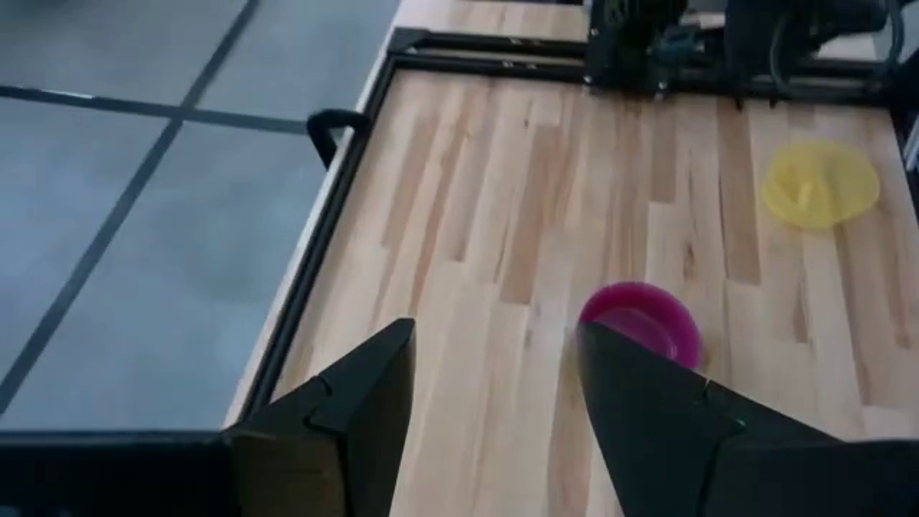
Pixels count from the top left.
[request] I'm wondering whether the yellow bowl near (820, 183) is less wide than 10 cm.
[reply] No.
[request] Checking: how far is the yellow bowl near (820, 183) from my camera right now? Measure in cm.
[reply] 62.1 cm.
